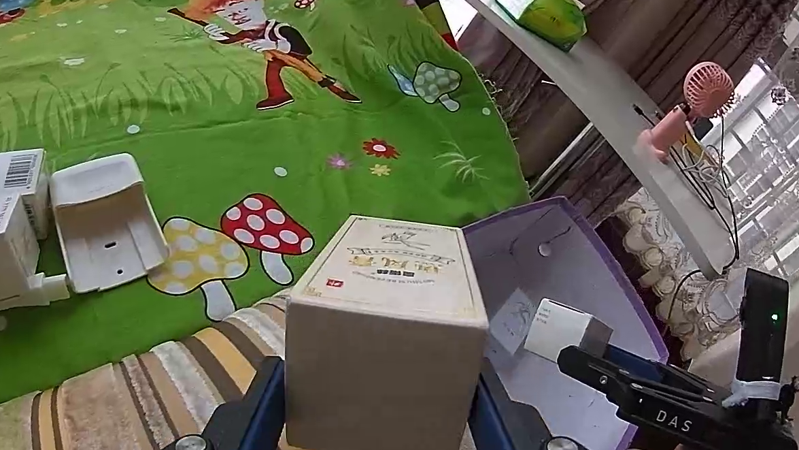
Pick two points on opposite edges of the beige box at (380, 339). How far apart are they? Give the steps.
True span ≈ 4.9 cm
Edges: (286, 328), (482, 352)
Span in the image = √((482 - 286)² + (352 - 328)²) = 197 px
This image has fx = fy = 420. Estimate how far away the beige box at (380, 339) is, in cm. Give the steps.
Distance from the camera = focal length · true span / span in the image = 420 · 4.9 / 197 = 10.4 cm
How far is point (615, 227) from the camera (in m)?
1.59
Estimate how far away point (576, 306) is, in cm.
49.4
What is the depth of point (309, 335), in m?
0.10
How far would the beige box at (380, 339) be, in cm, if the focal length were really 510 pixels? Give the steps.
Distance from the camera = focal length · true span / span in the image = 510 · 4.9 / 197 = 12.7 cm
